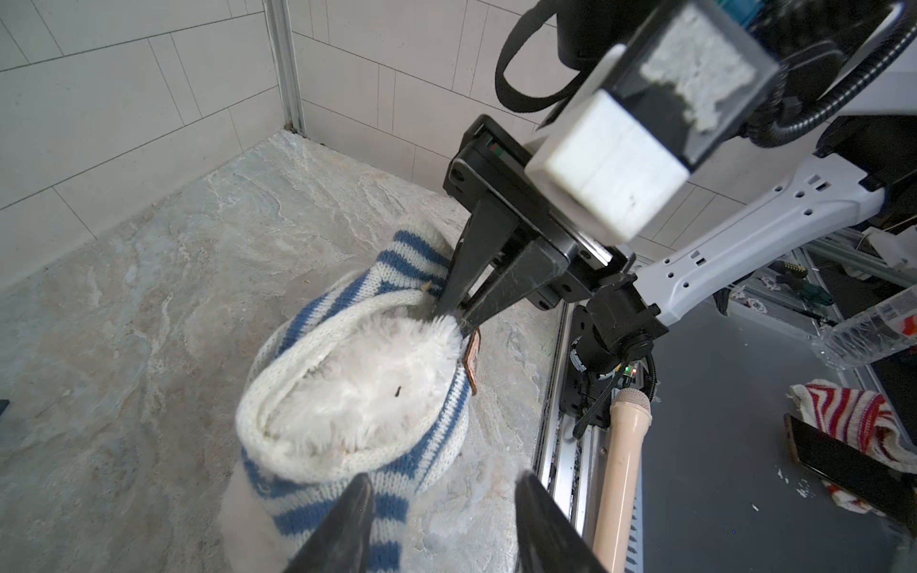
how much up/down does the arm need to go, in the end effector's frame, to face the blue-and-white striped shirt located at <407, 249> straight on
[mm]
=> 34 up
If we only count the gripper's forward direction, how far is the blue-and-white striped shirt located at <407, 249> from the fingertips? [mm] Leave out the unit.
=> 108
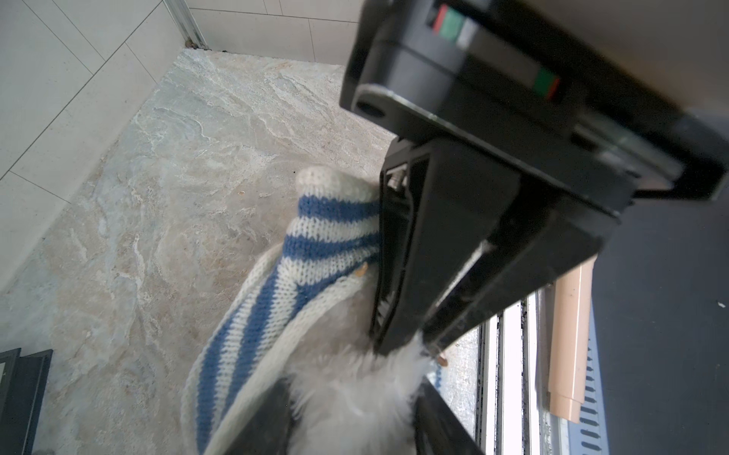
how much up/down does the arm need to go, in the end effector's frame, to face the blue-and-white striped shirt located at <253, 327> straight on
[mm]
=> 21 up
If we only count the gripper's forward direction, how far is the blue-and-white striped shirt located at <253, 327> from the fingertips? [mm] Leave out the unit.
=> 8
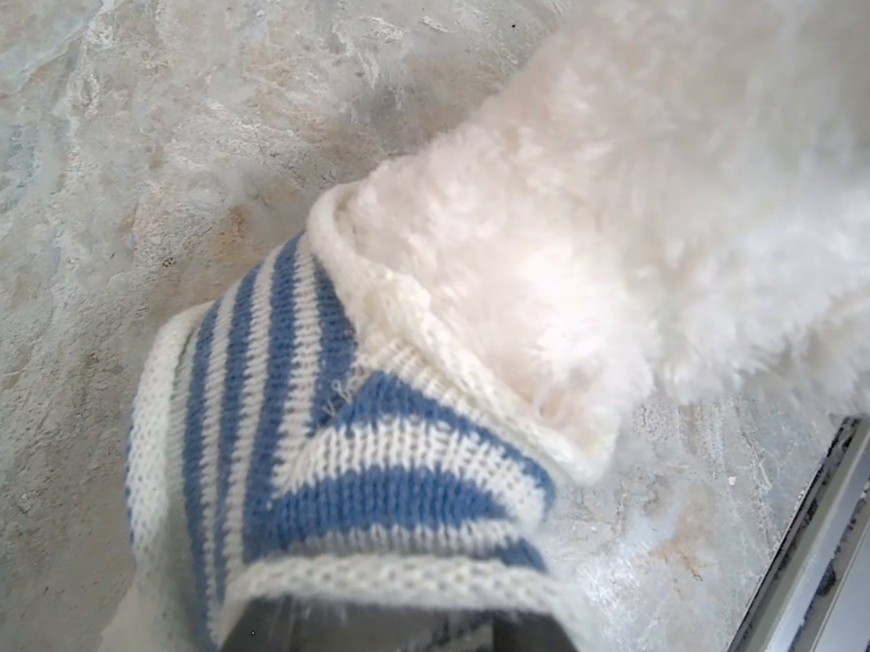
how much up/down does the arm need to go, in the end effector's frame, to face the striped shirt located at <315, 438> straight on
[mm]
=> 23 up
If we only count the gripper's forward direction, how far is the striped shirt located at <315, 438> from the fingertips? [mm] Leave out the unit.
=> 11
